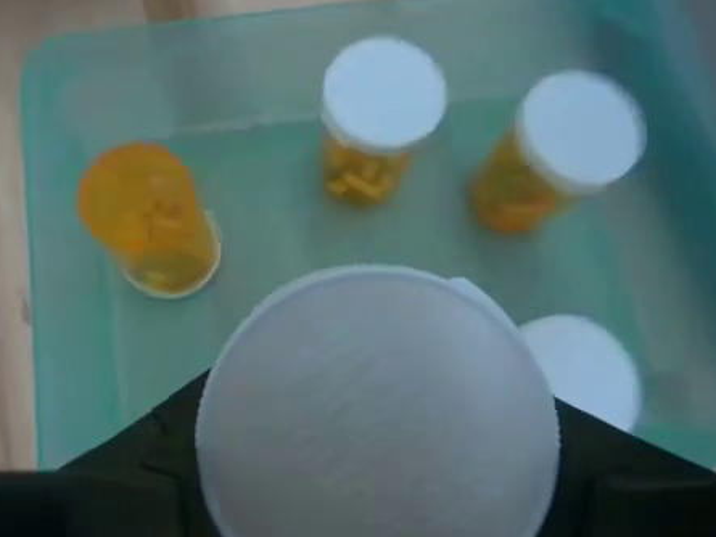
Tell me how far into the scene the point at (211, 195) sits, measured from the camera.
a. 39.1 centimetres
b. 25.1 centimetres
b.

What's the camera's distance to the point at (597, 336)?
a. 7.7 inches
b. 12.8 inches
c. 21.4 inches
a.

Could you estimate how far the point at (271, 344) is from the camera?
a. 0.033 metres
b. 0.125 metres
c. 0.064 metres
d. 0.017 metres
c.

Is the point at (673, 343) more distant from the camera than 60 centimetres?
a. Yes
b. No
b.

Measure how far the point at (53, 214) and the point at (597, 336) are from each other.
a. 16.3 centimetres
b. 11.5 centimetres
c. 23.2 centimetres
c.

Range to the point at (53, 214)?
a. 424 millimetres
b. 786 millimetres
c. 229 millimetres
c.

